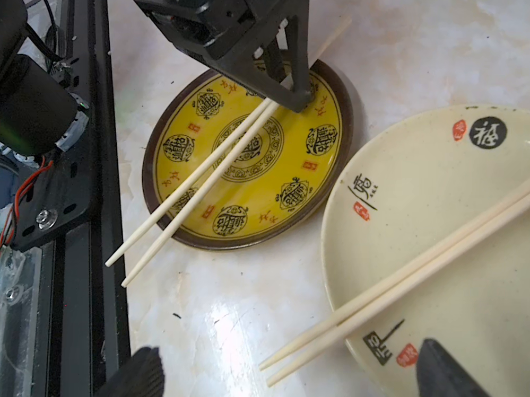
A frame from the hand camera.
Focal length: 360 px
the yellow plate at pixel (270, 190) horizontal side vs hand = Left.
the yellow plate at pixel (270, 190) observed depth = 23.1 cm.
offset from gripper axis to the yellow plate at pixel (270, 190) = Left by 1.3 cm, down by 3.0 cm.
